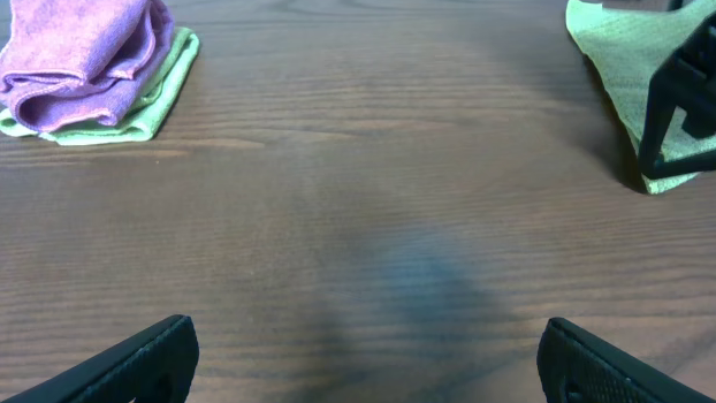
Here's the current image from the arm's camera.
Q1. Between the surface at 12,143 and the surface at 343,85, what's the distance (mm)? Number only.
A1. 288

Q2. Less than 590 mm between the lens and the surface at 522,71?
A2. yes

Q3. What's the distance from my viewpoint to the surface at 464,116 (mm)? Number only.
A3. 320

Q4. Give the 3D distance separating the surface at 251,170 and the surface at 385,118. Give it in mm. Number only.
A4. 120

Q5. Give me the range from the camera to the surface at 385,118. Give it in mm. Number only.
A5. 322

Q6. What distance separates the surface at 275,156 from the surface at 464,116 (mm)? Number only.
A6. 162

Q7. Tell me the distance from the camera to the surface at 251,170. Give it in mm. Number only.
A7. 289

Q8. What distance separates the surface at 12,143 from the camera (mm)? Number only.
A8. 319

